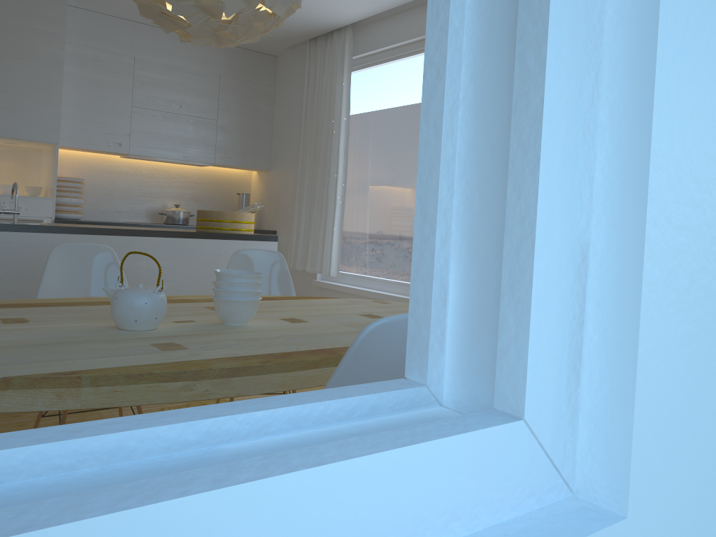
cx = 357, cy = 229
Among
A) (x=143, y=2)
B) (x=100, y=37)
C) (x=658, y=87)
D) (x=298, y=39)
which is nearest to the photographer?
(x=658, y=87)

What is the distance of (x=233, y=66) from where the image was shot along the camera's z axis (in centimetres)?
596

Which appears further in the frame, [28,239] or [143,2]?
[28,239]

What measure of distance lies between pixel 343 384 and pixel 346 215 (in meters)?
4.33

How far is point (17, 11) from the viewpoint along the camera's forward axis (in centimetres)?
466

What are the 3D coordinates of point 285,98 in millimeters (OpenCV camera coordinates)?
(-710, -1281, 6072)

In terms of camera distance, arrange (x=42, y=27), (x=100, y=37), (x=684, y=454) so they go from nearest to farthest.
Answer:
(x=684, y=454), (x=42, y=27), (x=100, y=37)

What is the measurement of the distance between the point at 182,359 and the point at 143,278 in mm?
2299

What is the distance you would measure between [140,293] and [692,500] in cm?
161

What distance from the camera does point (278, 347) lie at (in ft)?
5.12

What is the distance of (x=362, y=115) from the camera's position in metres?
5.23

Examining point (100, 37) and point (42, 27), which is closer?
point (42, 27)

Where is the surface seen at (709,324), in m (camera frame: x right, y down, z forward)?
(0.12, 0.03, 0.21)

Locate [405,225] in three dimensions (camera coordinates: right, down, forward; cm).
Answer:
(36, -3, 474)

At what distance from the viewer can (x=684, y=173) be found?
0.20 meters

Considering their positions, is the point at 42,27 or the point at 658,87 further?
the point at 42,27

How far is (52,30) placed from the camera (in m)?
4.81

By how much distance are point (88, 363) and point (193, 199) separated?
5.05 metres

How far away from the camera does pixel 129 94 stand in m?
5.38

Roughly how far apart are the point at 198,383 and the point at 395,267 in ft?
11.7

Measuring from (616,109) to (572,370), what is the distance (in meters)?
0.08

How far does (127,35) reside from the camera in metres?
5.35

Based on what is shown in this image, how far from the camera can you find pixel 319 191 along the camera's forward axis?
17.5 ft
